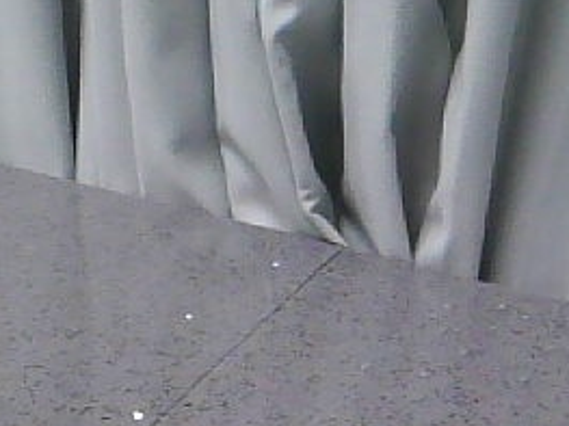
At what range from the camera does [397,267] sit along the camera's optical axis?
632 millimetres

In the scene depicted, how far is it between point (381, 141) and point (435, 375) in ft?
0.501

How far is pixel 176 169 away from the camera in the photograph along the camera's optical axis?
2.258 ft

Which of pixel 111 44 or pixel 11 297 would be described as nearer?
pixel 11 297

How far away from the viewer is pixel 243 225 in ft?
2.221

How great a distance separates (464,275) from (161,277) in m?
0.179

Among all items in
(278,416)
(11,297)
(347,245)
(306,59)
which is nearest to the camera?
(278,416)

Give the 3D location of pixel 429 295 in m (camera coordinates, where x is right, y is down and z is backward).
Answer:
(0.083, 0.047, -0.600)

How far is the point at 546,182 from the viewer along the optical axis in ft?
2.041

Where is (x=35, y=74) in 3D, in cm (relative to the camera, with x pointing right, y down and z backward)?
(-16.3, -9.0, -71.6)

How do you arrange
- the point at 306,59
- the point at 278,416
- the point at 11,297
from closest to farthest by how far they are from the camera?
the point at 278,416 < the point at 11,297 < the point at 306,59

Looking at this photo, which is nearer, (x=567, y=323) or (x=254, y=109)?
(x=567, y=323)

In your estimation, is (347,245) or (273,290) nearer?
(273,290)

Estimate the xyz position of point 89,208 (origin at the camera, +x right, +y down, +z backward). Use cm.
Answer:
(-12.5, -0.2, -68.7)

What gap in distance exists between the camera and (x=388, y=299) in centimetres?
59.1

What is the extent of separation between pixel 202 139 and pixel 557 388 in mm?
288

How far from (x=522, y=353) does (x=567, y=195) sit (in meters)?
0.122

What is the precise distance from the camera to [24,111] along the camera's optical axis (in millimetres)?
729

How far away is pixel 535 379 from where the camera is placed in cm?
51.9

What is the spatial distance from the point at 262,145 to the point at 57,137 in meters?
0.160

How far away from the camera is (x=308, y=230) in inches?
26.05

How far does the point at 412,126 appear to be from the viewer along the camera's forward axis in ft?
2.006

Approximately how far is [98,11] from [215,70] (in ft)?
0.270
